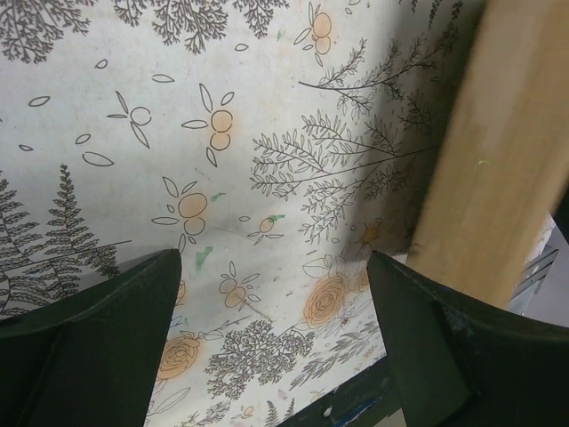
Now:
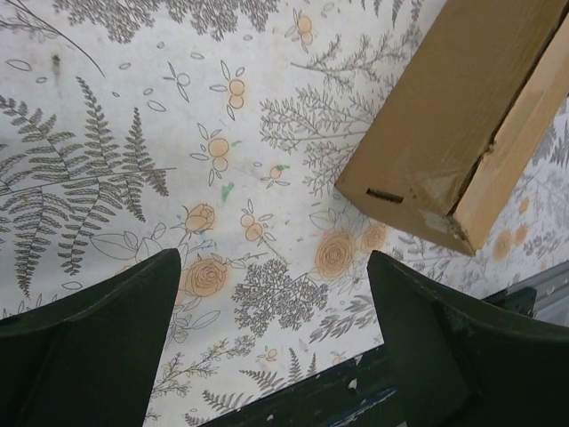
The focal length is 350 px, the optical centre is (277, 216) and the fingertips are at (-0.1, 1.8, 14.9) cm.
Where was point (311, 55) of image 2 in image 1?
[326, 69]
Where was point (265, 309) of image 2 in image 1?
[243, 372]
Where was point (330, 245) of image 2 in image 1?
[322, 292]
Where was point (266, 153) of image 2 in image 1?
[257, 203]
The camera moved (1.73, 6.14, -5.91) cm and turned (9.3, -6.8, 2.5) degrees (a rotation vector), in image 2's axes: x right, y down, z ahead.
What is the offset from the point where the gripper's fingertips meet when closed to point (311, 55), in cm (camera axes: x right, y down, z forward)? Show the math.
Match in image 1: (326, 69)
Lens distortion: small
Corrected for the turn = (326, 69) rotated by (-9.3, 6.8, -2.5) degrees = (360, 127)
Disparity in y = 127 − 55 = 72 px
Pixels from centre = 127 − 216 = -89 px
Depth = (focal length × move down − pixels from centre × move ahead) ÷ disparity = (350 × 6.14 − (-89) × (-5.91)) ÷ 72 = (2149 − 525.99) ÷ 72 = 1623.01 ÷ 72 = 22.5 cm
Right of the camera = (x − centre x) × depth ÷ focal length = (311 − 277) × 22.5 ÷ 350 = 2.2 cm
Down from the camera = (y − centre y) × depth ÷ focal length = (55 − 216) × 22.5 ÷ 350 = -10.3 cm
From the fingertips = (right, down, depth) − fingertips = (2.2, -10.3, 22.5) − (-0.1, 1.8, 14.9) = (2.3, -12.1, 7.6) cm
Would the fingertips close on that exact spot? no
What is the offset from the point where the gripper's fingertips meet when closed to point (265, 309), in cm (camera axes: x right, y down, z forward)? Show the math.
Match in image 1: (243, 372)
Lens distortion: small
Corrected for the turn = (243, 372) rotated by (-9.3, 6.8, -2.5) degrees = (292, 446)
Disparity in y = 446 − 309 = 137 px
Pixels from centre = 446 − 216 = 230 px
Depth = (focal length × move down − pixels from centre × move ahead) ÷ disparity = (350 × 6.14 − 230 × (-5.91)) ÷ 137 = (2149 − (-1359.3)) ÷ 137 = 3508.3 ÷ 137 = 25.6 cm
Right of the camera = (x − centre x) × depth ÷ focal length = (265 − 277) × 25.6 ÷ 350 = -0.9 cm
Down from the camera = (y − centre y) × depth ÷ focal length = (309 − 216) × 25.6 ÷ 350 = 6.8 cm
From the fingertips = (right, down, depth) − fingertips = (-0.9, 6.8, 25.6) − (-0.1, 1.8, 14.9) = (-0.8, 5.0, 10.7) cm
Would the fingertips close on that exact spot? no
